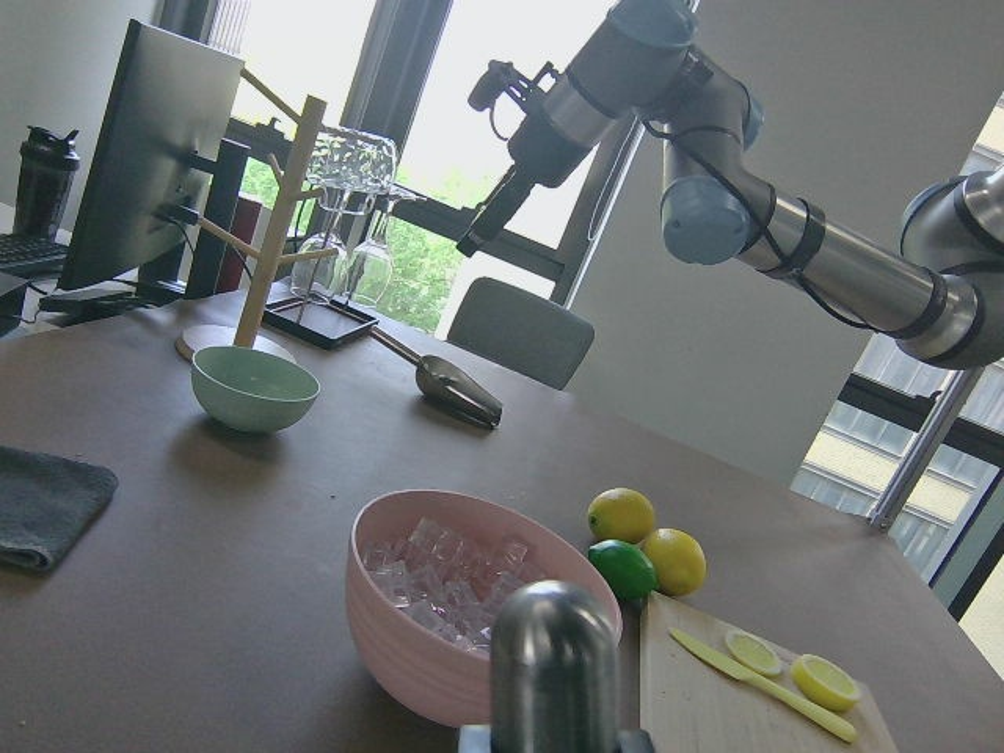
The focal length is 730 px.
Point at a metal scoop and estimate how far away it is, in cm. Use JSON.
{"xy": [444, 383], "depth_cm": 105.2}
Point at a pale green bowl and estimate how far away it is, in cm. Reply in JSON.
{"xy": [256, 400], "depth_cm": 72.0}
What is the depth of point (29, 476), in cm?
54.7
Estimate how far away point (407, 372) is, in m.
1.141
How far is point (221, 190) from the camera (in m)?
1.083
